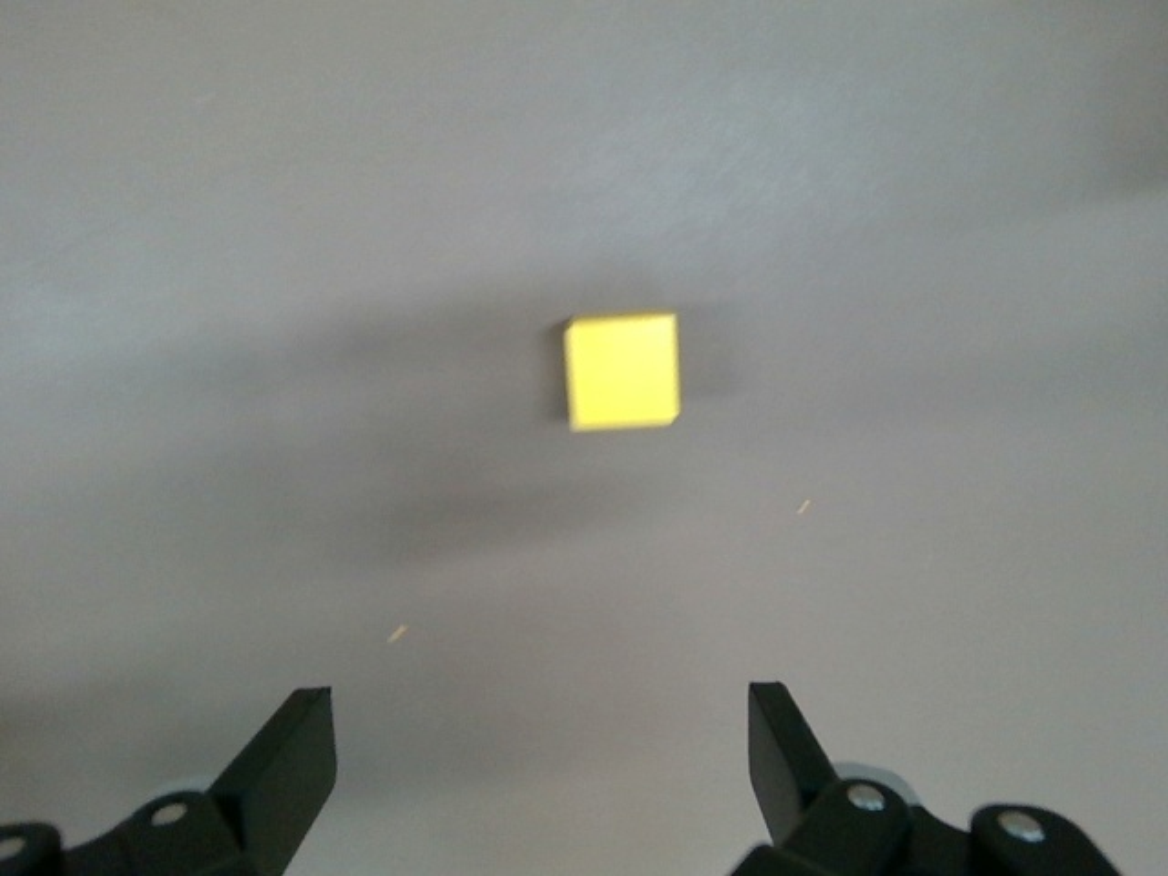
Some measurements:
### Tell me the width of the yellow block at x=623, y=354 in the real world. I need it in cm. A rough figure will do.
Something like 5 cm.

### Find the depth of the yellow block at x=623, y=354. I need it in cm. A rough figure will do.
Looks like 33 cm.

